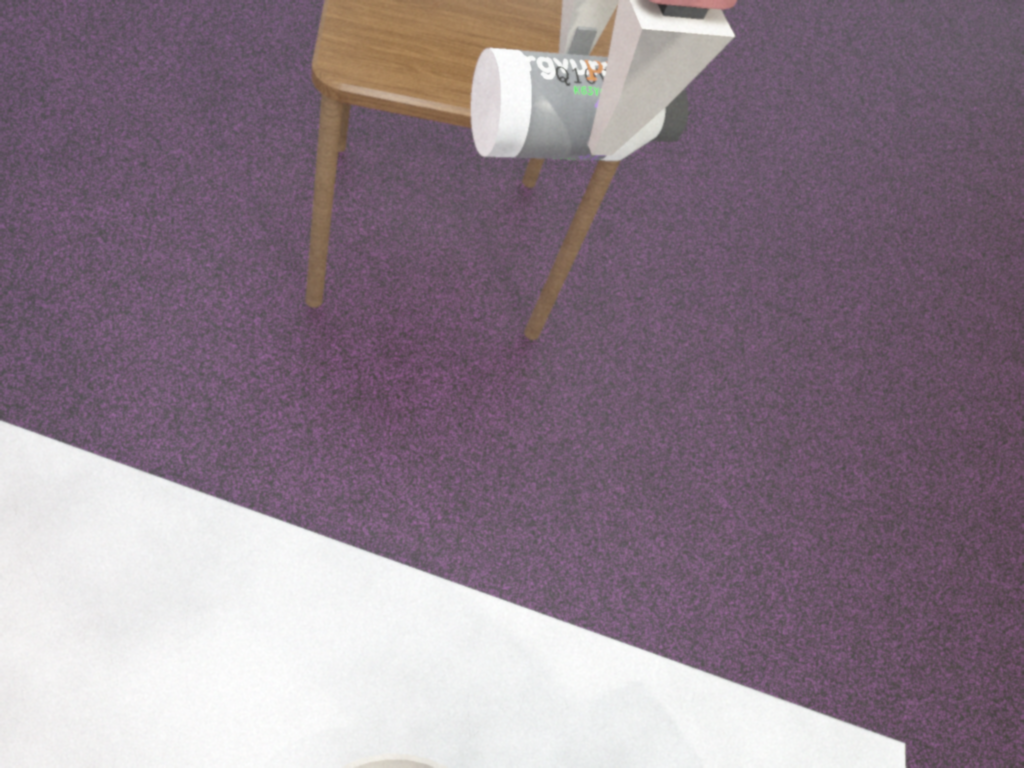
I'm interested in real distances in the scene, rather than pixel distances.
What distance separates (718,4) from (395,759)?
41.4 cm

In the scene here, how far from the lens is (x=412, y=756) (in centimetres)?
48.1

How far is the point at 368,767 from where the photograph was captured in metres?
0.476

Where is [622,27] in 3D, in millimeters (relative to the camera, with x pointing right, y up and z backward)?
(47, 150, -360)

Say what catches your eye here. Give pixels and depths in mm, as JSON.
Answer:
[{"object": "bottle", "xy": [551, 107], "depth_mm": 414}]

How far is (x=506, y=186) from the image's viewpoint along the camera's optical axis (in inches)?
67.05

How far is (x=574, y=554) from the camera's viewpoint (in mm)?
1302

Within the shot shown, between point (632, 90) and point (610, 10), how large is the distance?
8.2 centimetres

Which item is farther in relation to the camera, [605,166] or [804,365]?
[804,365]

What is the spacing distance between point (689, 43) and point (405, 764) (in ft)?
1.314

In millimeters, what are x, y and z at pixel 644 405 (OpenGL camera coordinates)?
(231, -38, -1490)

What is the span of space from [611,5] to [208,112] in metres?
1.376

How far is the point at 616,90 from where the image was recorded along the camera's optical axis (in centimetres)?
38.1

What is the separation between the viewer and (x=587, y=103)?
0.420 metres

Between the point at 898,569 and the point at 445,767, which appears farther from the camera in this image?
the point at 898,569

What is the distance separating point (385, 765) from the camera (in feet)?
1.574

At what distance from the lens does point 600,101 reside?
1.324 feet

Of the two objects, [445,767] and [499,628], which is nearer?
[445,767]
